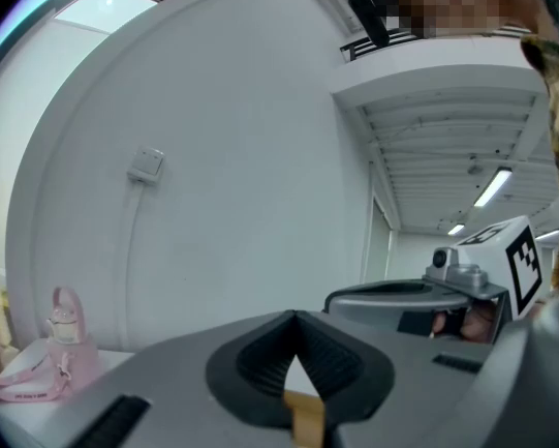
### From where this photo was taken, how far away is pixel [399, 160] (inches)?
Somewhere near 71.9 in.

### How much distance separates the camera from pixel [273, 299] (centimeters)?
About 67.7 cm.

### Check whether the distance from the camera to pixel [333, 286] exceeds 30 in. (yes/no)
yes

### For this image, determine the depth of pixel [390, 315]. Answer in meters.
Somewhere near 0.076 m.

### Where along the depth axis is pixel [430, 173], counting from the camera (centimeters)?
Somewhere near 172.3 cm.

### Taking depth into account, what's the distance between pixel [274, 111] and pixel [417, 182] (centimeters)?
Approximately 279.8 cm.

